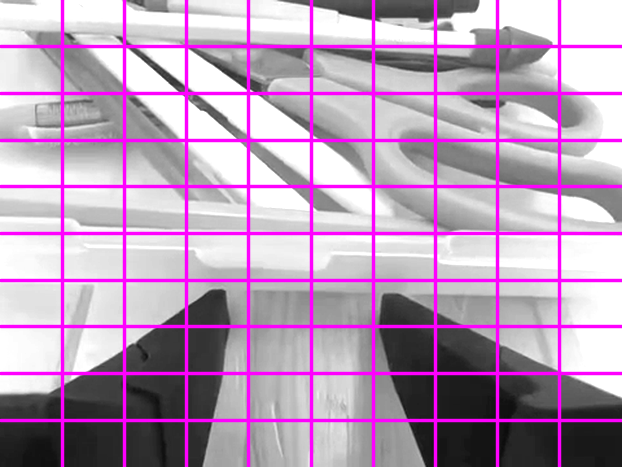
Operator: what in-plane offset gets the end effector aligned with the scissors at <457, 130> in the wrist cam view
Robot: 3.5 centimetres to the right, 4.5 centimetres up
